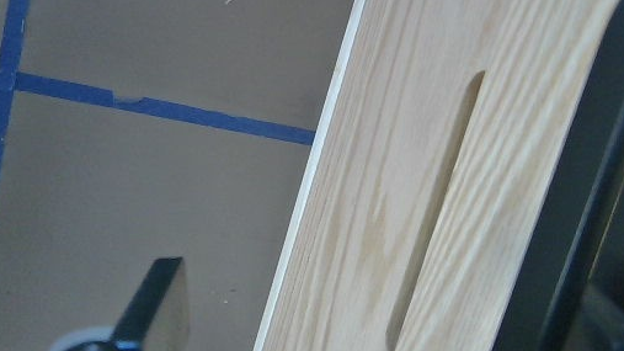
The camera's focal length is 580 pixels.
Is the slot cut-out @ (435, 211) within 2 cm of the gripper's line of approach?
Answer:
No.
